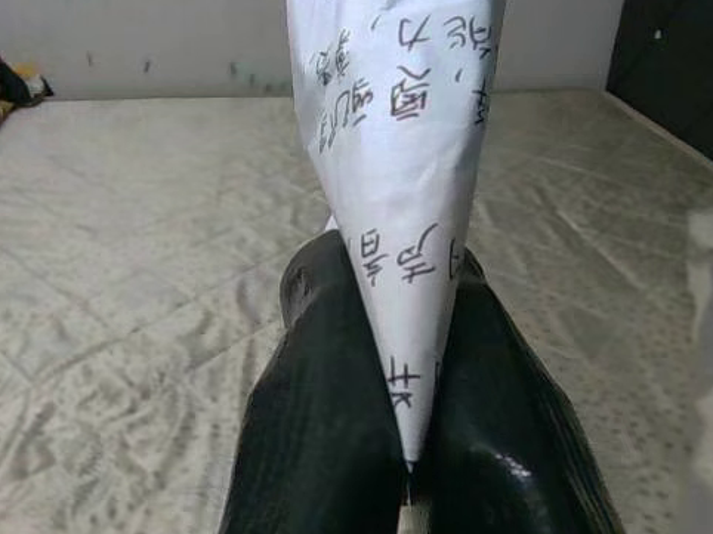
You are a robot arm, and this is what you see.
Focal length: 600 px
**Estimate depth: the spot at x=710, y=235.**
678 mm.

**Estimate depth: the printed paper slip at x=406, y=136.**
64 mm.

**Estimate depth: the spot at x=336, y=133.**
75 mm.

